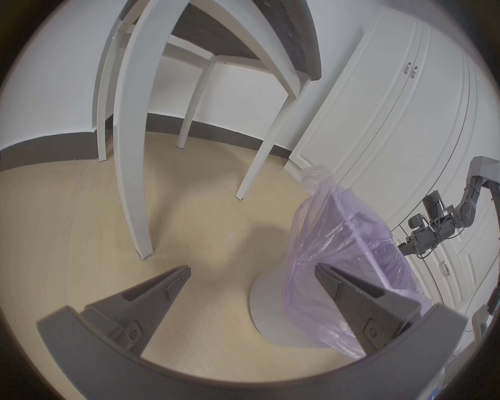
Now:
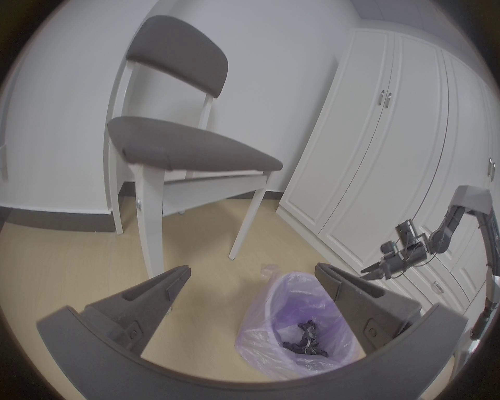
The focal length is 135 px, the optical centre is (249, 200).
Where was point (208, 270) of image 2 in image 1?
[210, 207]
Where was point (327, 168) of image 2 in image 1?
[346, 123]
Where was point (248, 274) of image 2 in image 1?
[259, 217]
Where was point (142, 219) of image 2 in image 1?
moved
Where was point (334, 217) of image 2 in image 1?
[350, 174]
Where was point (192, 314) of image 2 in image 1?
[185, 260]
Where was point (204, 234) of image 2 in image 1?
[206, 171]
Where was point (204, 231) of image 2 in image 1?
[207, 167]
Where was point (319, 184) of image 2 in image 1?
[336, 138]
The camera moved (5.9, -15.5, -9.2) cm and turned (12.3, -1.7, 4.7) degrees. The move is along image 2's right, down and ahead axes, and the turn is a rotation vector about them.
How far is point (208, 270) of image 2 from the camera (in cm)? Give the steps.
Same point in image 1: (210, 207)
Lens distortion: too large to triangulate
Depth by eye ≈ 46.3 cm
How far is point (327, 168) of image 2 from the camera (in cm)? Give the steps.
Same point in image 1: (346, 123)
Lens distortion: too large to triangulate
Depth by eye ≈ 77.6 cm
